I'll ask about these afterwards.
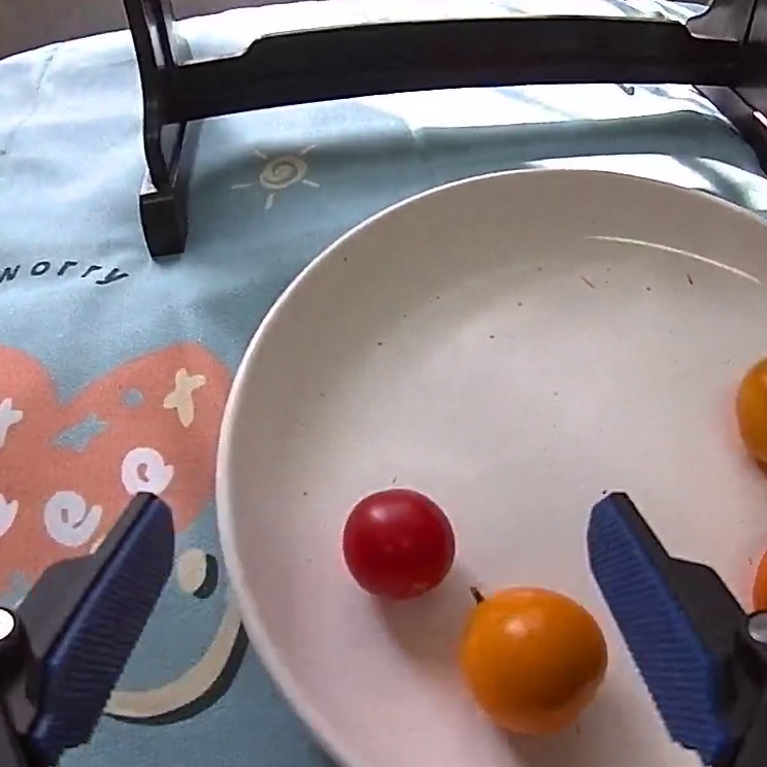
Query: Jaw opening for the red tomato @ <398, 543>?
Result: Maybe 30 mm.
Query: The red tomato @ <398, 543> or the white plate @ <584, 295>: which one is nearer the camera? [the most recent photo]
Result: Pretty sure it's the red tomato.
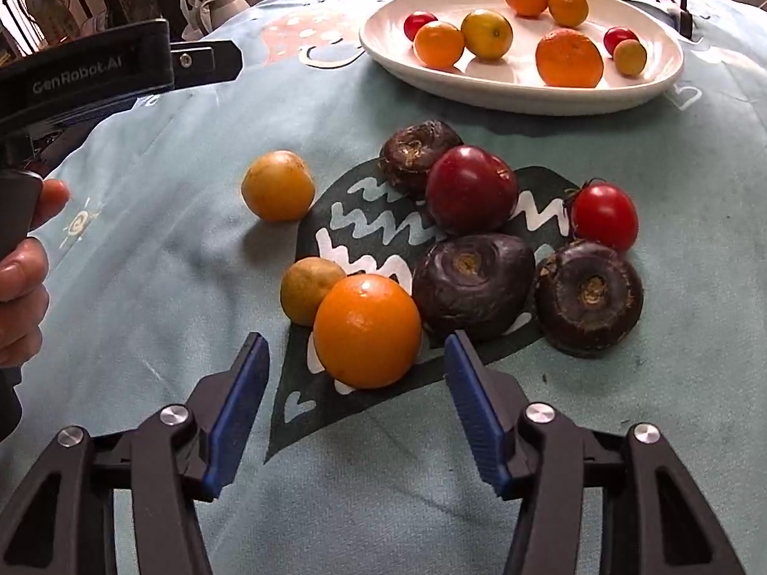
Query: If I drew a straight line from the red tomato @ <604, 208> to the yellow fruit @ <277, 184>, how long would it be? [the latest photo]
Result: They're about 146 mm apart.
